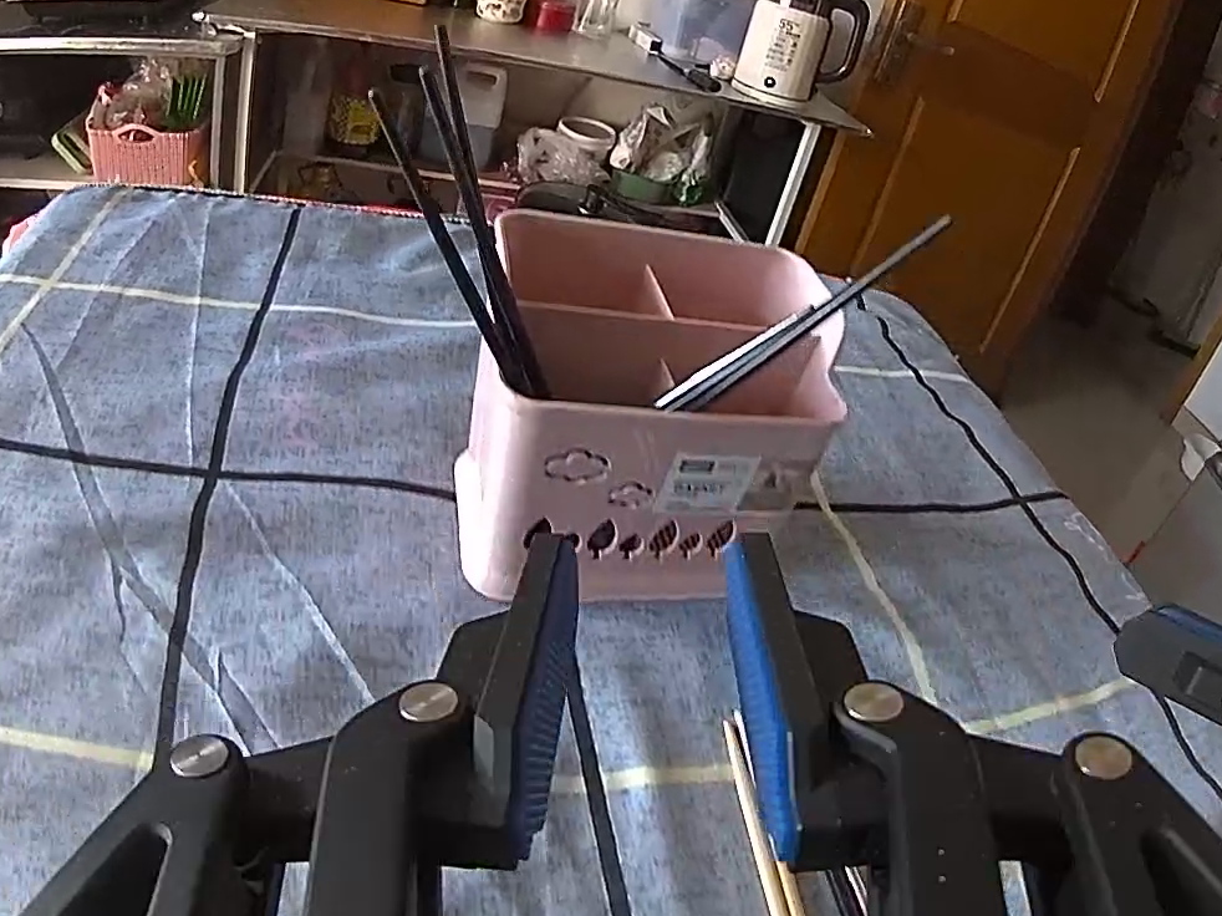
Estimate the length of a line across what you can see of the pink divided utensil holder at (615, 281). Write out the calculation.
True span ≈ 17.1 cm
Opposite edges: (628, 598), (679, 233)
Span in the image = √((679 - 628)² + (598 - 233)²) = 369 px
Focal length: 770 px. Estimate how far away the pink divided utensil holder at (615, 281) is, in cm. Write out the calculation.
Distance from the camera = focal length × true span / span in the image = 770 × 17.1 / 369 = 35.7 cm
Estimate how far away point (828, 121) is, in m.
1.325
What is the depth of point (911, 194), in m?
1.619
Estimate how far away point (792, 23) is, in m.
1.238
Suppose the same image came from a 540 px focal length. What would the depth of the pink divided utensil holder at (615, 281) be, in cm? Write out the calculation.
Distance from the camera = focal length × true span / span in the image = 540 × 17.1 / 369 = 25.0 cm
